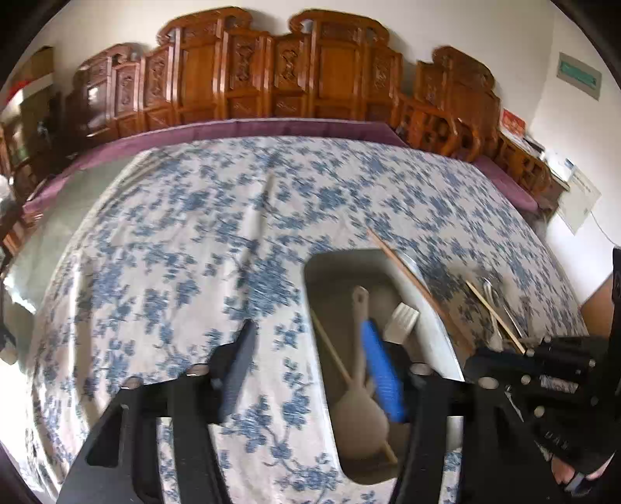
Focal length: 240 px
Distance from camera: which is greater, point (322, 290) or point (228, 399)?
Point (322, 290).
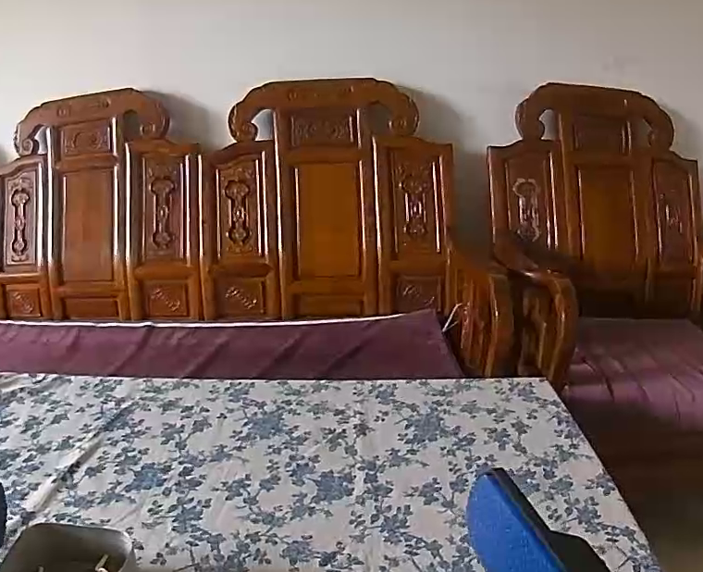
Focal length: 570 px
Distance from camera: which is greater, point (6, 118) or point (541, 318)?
Point (6, 118).
